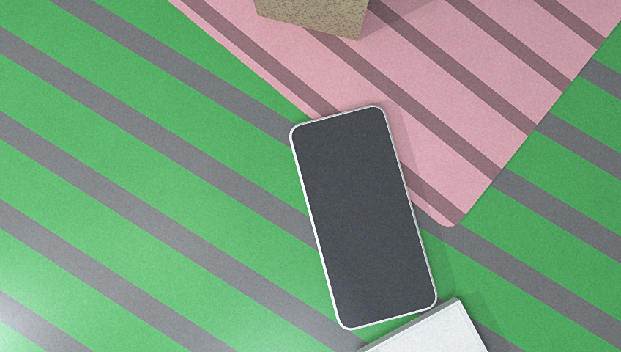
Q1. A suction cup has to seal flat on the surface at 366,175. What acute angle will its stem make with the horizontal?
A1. 90 deg

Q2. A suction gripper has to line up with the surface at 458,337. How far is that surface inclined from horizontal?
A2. 0 deg

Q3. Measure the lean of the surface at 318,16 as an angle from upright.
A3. 0 deg

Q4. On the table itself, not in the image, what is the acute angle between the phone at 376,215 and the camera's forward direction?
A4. 15 deg

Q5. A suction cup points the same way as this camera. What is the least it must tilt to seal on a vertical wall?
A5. 85 deg

